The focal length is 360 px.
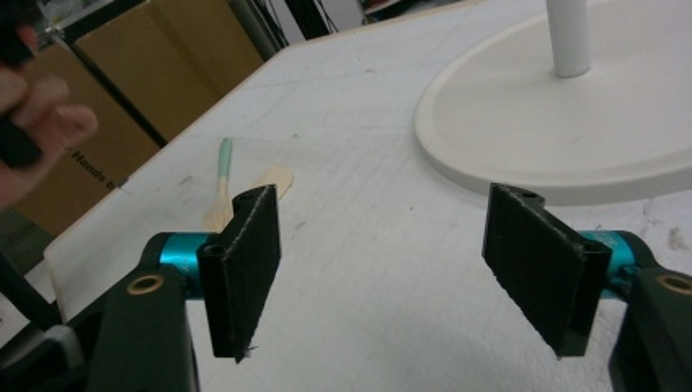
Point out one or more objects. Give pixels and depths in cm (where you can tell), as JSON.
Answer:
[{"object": "wooden blades", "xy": [276, 180]}, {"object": "green handle", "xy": [224, 167], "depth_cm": 39.0}]

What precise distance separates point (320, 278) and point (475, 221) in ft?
0.303

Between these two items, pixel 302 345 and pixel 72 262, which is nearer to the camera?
pixel 302 345

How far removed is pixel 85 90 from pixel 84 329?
199.4 centimetres

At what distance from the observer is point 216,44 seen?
74.94 inches

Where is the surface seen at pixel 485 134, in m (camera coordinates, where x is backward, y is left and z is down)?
(-0.213, -0.084, -0.036)

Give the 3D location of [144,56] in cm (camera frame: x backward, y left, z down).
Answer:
(-171.1, 98.1, -67.3)

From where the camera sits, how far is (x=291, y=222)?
26.2 cm

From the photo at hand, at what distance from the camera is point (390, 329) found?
6.44 inches

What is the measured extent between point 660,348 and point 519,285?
0.032 m

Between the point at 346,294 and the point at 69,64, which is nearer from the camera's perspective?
the point at 346,294

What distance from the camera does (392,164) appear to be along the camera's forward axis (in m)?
0.255

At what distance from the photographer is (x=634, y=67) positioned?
196 mm

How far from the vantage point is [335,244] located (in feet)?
0.731

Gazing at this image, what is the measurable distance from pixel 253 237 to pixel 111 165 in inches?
78.46

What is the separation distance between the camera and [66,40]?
1.636 m

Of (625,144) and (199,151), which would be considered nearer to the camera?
(625,144)

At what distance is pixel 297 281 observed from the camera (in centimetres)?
21.4
